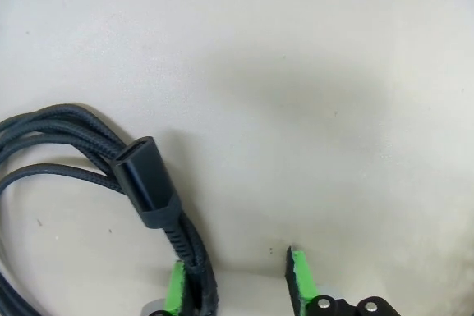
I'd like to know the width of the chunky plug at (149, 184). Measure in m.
Side to side, the width of the chunky plug at (149, 184) is about 0.017 metres.
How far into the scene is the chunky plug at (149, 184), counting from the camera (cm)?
The distance between the lens and the chunky plug at (149, 184) is 10.0 centimetres.
